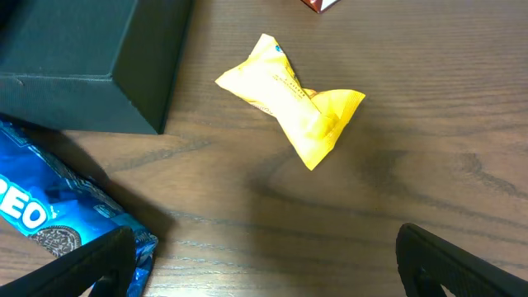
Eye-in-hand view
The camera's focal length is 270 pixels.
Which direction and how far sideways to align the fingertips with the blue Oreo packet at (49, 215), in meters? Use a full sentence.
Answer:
The sideways correction needed to align the end effector with the blue Oreo packet at (49, 215) is 0.129 meters left.
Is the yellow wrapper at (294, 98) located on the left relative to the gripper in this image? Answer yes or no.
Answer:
No
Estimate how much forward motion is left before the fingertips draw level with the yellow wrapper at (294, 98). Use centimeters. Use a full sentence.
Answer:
Counting only the direction the gripper points, the yellow wrapper at (294, 98) is ahead of the jaw tips by 11.9 centimeters.
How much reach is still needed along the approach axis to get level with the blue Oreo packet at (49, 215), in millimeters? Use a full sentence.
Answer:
Looking down the gripper's axis, the fingertips are behind the blue Oreo packet at (49, 215) by 57 millimeters.
